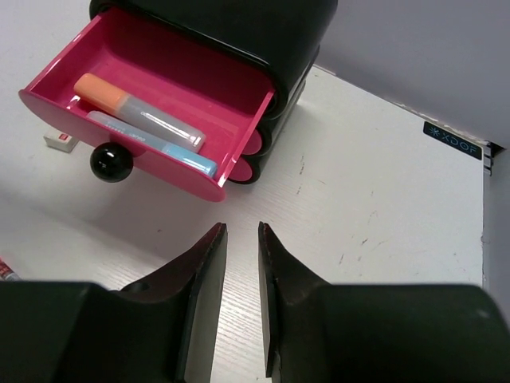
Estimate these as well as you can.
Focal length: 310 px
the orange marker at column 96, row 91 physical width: 0.022 metres
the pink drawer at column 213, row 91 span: 0.173 metres
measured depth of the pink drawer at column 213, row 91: 0.290 metres
